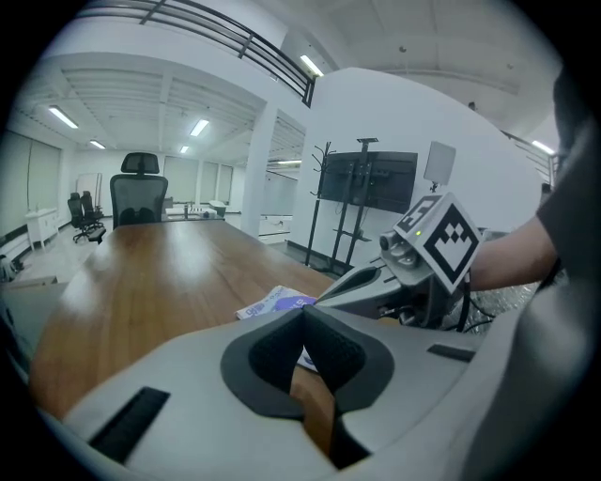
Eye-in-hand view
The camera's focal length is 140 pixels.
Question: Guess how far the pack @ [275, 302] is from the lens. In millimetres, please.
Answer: 222 mm or so.

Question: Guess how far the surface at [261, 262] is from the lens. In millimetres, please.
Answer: 398 mm or so.

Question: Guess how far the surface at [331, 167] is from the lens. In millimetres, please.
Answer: 1816 mm or so.

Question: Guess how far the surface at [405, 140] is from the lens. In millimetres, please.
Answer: 1400 mm or so.

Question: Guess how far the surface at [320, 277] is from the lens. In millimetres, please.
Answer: 370 mm or so.

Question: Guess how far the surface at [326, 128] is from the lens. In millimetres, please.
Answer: 2046 mm or so.

